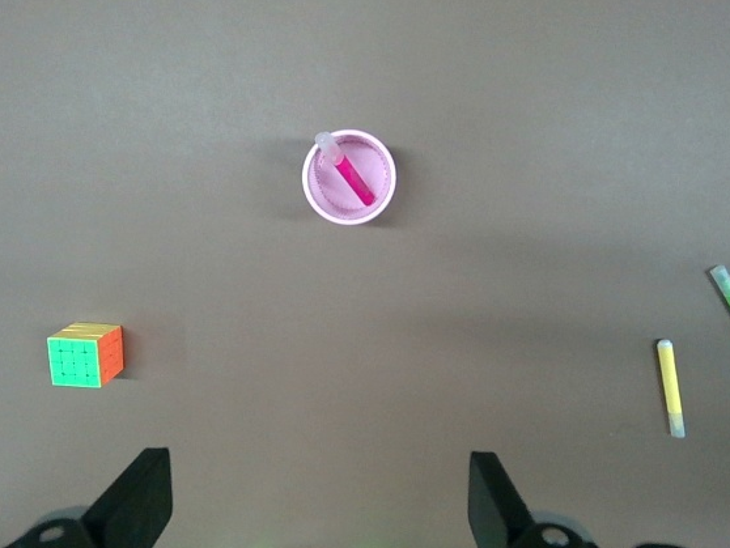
how far the cup at pixel 370,165 from the spot at pixel 478,509
47cm
Where along the depth axis is the spot at pixel 478,509, counting from the camera?
14cm
how much deeper in the frame is the spot at pixel 118,42 than the spot at pixel 153,523
42cm
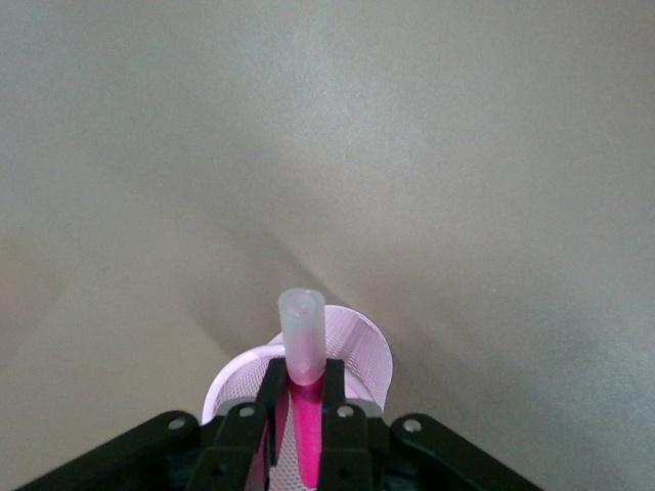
how far the pink marker at pixel 307,435 from the pale pink cup at pixel 357,348
7cm
Where along the depth axis is the pink marker at pixel 307,435, counting from the camera?
16cm
how much deeper in the frame is the spot at pixel 187,349 than the spot at pixel 485,79
6cm
